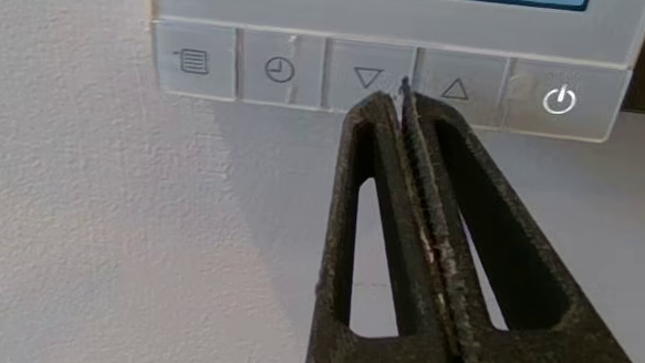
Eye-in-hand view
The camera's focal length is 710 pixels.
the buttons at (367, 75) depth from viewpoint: 130 millimeters
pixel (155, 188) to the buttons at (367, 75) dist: 78 millimeters
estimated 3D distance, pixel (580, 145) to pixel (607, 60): 44 millimeters
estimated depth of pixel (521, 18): 122 millimeters
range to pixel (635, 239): 184 millimeters
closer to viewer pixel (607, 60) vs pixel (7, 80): Pixel (607, 60)
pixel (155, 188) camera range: 184 millimeters
